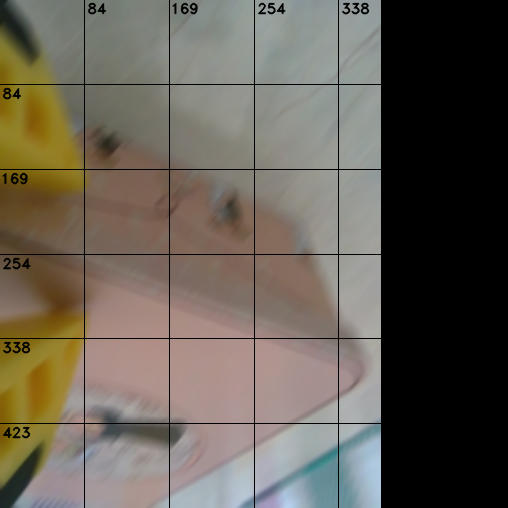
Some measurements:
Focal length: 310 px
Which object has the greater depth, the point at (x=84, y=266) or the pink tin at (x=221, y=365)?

the pink tin at (x=221, y=365)

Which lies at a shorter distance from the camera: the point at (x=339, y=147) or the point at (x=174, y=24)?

the point at (x=174, y=24)

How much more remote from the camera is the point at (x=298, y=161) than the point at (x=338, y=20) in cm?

3.5 cm

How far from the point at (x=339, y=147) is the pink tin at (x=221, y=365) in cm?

11.2 cm

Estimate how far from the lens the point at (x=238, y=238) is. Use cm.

12.8 cm

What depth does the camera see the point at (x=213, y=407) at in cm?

12.9 cm

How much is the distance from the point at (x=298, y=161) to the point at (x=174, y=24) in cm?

8.0 cm

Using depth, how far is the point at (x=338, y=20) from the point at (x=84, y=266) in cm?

12.7 cm

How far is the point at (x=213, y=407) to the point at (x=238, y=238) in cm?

7.1 cm

